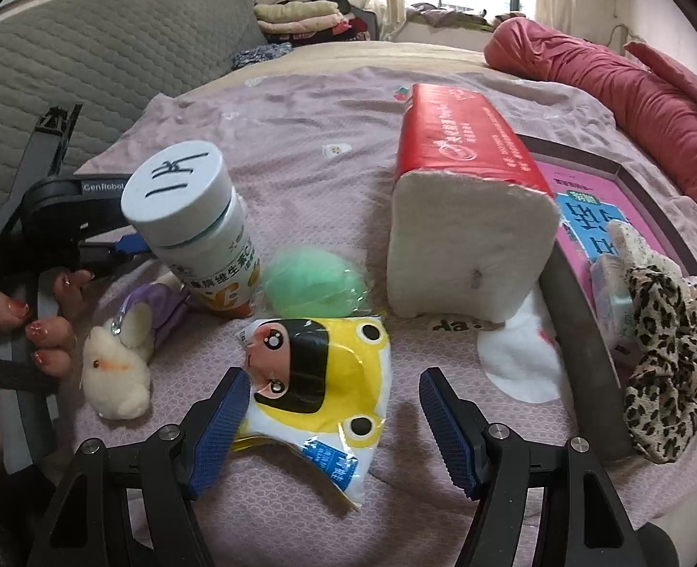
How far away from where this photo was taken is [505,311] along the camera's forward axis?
146mm

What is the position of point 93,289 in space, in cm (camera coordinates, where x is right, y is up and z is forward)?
(-21.6, -0.3, 18.3)

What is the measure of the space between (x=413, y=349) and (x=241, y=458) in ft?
0.328

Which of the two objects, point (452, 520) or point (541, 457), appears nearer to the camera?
point (541, 457)

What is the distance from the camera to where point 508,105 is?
400 millimetres

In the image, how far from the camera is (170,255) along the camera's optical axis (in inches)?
4.22

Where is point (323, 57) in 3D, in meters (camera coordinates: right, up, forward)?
(-0.080, 0.813, 0.837)

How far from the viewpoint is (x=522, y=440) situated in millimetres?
66

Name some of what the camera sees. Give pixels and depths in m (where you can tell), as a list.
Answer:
- yellow cartoon pouch (318,388): 0.113 m
- pink book (588,204)
- red tissue brick (462,195): 0.103 m
- dark tray (577,311): 0.126 m
- pale blue lid (193,214): 0.096 m
- grey headboard (77,75)

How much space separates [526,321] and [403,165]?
0.111 m

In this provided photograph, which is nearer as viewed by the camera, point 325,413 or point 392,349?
point 325,413

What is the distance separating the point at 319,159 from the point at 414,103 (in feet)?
0.455

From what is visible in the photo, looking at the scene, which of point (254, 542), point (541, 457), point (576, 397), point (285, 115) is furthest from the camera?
point (285, 115)

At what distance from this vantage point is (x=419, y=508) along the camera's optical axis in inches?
3.88

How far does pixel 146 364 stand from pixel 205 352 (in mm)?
39

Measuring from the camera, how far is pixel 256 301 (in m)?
0.169

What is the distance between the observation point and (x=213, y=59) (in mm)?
856

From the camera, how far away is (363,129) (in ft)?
1.096
